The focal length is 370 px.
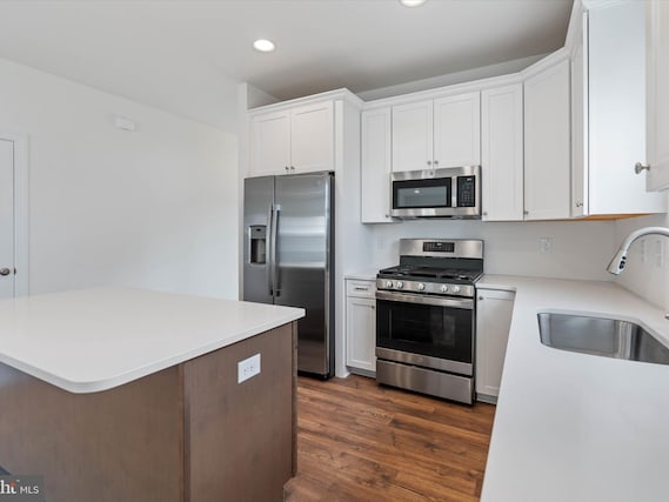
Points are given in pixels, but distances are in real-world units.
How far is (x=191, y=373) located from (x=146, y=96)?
12.1ft

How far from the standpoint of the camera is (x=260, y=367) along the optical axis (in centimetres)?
149

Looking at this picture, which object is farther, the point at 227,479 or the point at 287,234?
the point at 287,234

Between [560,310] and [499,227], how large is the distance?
152 centimetres

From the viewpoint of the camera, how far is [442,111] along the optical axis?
2.94m

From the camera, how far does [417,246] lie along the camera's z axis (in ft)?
11.0

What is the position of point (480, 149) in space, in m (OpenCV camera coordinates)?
(1.14, -0.79, 2.83)

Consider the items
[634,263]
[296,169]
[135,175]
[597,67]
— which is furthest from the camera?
[135,175]

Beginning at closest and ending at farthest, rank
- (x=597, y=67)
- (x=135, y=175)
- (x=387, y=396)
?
(x=597, y=67)
(x=387, y=396)
(x=135, y=175)

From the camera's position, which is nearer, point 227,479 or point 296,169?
point 227,479

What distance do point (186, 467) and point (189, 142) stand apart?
4.27 m

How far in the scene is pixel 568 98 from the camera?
2334mm

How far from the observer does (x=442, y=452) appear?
6.81 feet

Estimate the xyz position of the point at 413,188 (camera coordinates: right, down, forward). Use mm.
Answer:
(664, -524, 3063)

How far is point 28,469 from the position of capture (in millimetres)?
1660

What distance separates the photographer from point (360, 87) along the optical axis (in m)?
3.59

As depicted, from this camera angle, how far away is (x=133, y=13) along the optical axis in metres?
2.41

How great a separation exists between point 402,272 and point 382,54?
68.7 inches

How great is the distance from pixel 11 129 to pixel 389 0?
319 cm

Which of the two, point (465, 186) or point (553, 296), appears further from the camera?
point (465, 186)

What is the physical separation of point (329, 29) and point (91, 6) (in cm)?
153

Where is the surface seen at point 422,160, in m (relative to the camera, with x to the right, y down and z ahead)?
(0.74, -0.76, 3.04)

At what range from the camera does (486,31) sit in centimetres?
256
